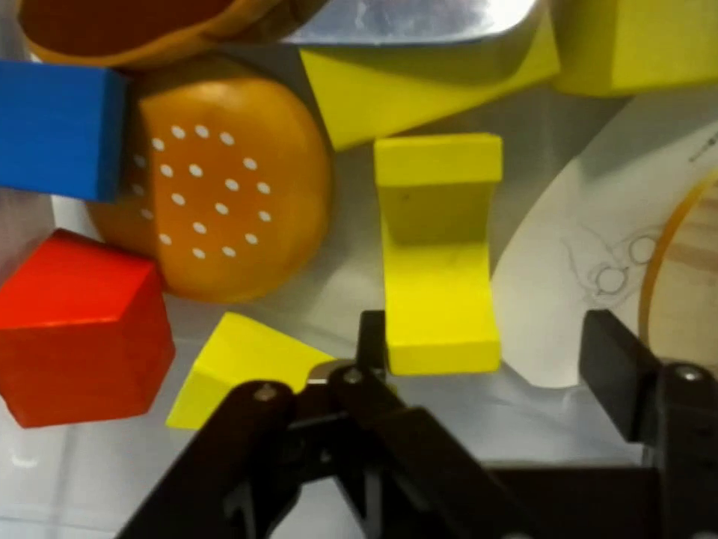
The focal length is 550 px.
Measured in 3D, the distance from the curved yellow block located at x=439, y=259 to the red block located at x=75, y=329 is 9.5 centimeters.
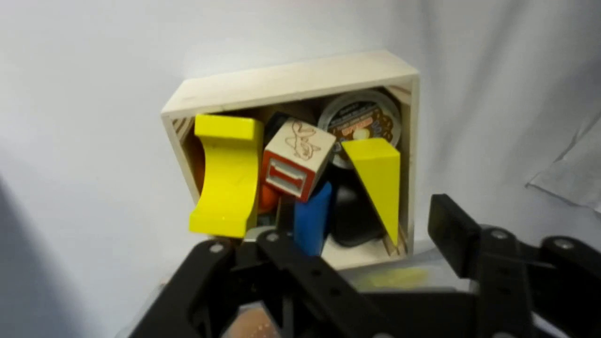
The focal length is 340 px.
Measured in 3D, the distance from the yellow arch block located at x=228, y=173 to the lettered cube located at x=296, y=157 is 3.8 centimeters.
